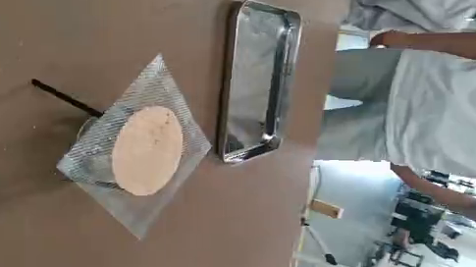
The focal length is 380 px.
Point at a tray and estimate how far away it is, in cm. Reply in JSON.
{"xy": [260, 79], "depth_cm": 68.4}
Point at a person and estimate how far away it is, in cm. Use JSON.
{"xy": [448, 84], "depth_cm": 109.3}
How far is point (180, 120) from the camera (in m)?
0.360
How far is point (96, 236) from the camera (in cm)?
48.7
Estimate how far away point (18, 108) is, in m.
0.361
